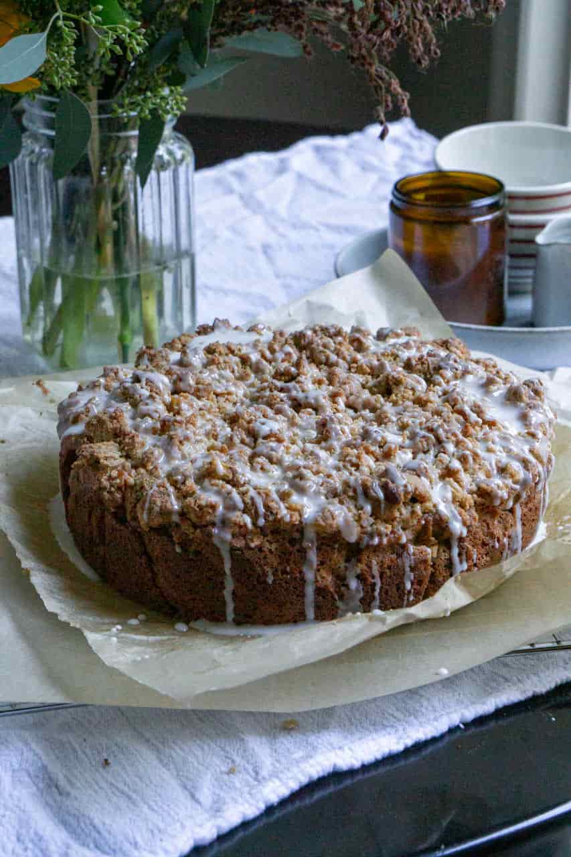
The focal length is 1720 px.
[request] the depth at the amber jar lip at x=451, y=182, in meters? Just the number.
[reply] 1.119
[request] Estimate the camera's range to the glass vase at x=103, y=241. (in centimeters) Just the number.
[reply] 103.2
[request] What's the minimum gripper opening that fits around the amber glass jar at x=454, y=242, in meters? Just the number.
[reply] 0.069
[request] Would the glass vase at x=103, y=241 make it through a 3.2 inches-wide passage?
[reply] No.
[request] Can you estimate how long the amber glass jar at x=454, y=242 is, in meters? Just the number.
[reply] 0.103
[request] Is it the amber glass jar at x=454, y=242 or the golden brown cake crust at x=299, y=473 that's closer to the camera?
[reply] golden brown cake crust
